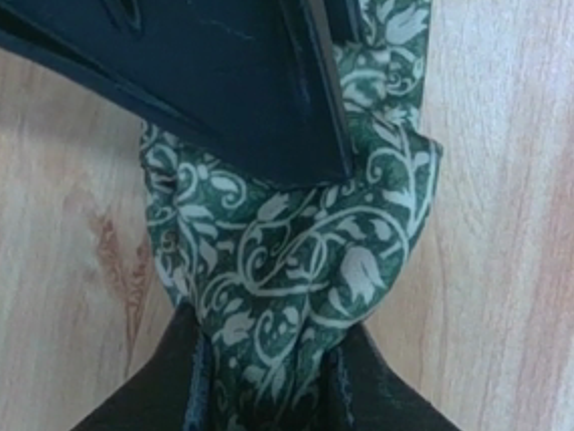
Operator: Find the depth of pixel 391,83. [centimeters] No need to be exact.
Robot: About 13 centimeters from the camera.
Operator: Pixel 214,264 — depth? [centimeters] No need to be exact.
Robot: Maybe 13 centimeters.
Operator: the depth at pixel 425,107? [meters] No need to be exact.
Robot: 0.15 meters.
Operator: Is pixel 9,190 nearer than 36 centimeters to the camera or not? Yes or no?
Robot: yes
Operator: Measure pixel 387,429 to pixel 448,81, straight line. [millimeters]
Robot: Close to 78 millimeters.
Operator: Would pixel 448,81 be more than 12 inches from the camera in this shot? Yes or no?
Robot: no
